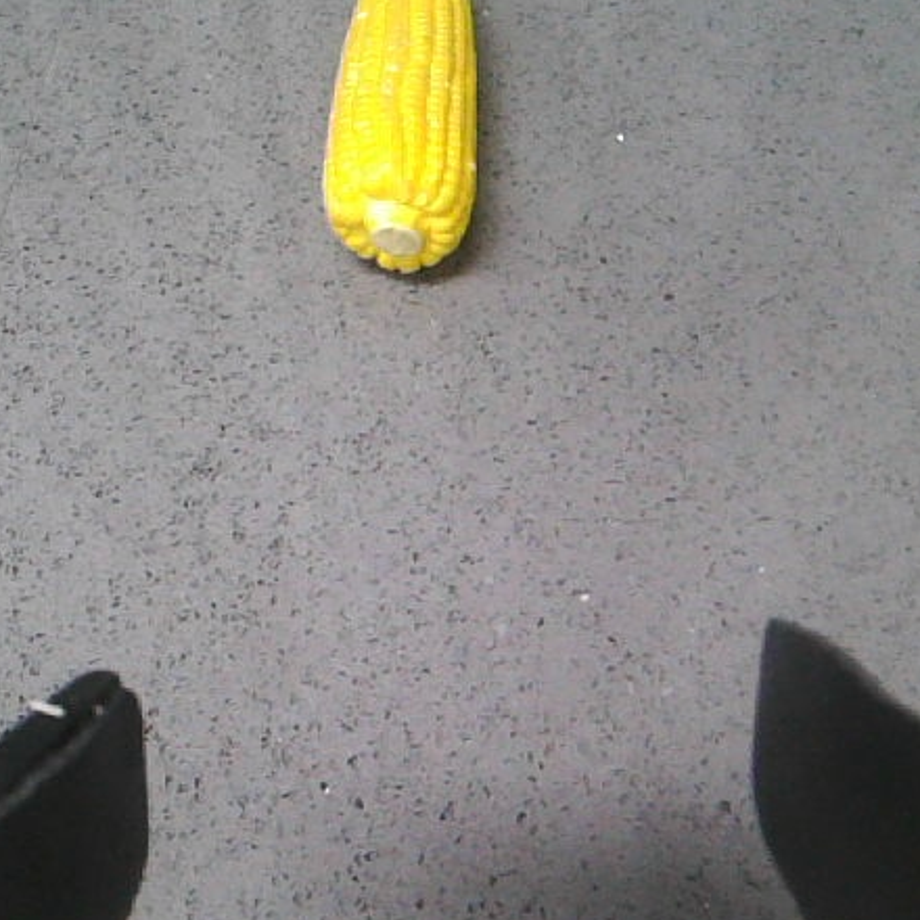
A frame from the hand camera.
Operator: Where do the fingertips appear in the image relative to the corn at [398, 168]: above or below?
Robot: Below
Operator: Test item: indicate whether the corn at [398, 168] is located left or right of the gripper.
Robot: Left
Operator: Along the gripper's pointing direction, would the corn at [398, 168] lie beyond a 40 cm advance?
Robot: No
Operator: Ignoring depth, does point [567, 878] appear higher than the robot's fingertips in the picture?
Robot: No
